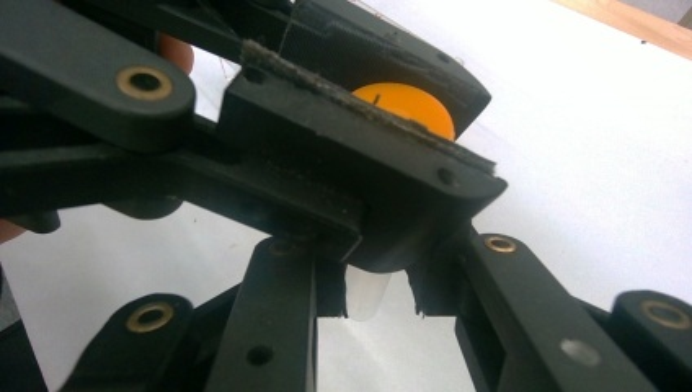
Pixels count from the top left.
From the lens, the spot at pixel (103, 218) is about 21.4 cm away.
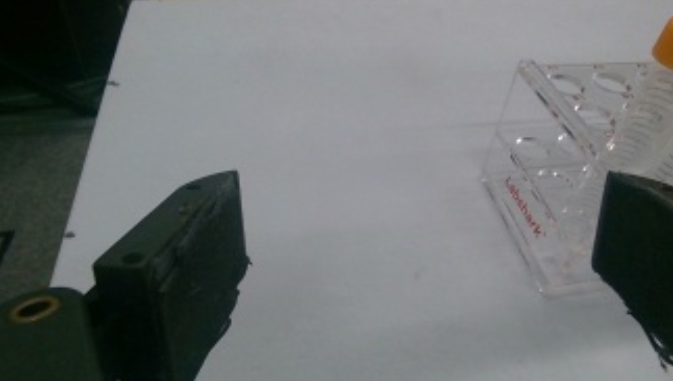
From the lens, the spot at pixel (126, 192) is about 23.5 cm away.
